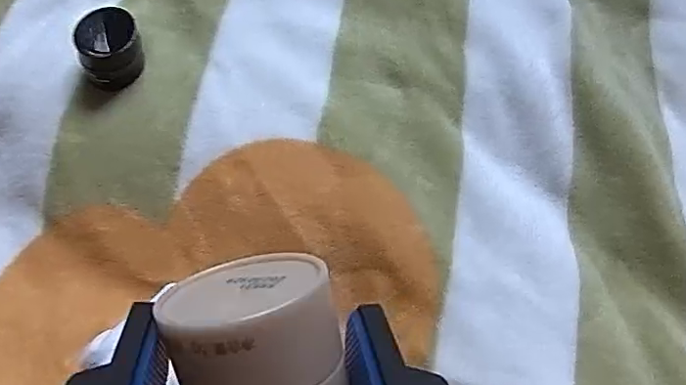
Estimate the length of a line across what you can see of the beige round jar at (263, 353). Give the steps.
Actual size ≈ 3.2 cm
Endpoints: (177, 379), (343, 330)
Size in the image = √((343 − 177)² + (379 − 330)²) = 173 px
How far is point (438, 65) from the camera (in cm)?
29.2
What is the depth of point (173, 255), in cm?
27.7
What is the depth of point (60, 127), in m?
0.301
